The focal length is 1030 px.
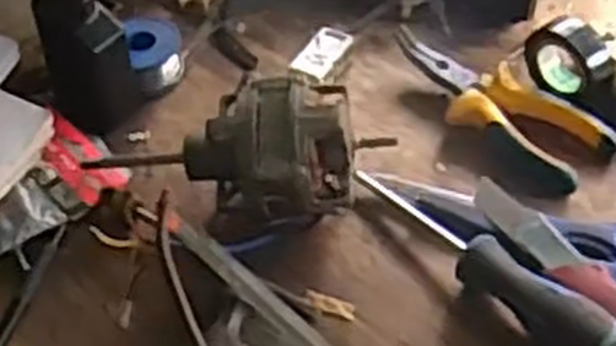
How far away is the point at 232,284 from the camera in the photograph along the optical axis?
56.1 cm

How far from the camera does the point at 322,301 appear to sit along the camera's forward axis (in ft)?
1.958

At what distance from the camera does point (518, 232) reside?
0.605 meters

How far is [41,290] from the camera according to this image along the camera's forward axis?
60.1cm

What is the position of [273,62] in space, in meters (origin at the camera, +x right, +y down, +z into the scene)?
(-0.025, -0.078, 0.730)

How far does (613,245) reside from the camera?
0.606 meters

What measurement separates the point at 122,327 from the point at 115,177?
0.113 meters

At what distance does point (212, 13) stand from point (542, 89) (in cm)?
24.5

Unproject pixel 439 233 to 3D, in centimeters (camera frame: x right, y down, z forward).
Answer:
(7.6, 3.5, 61.6)

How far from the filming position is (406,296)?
0.596 metres

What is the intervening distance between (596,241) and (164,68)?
304mm

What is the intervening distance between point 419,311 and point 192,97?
229 millimetres

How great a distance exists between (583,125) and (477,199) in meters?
0.092

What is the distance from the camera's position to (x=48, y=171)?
64.7 cm

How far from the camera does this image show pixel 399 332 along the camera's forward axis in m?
0.582

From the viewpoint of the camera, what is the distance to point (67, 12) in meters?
0.641

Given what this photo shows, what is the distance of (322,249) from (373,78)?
15.2 cm

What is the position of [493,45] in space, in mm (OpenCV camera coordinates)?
(130, -90, 733)
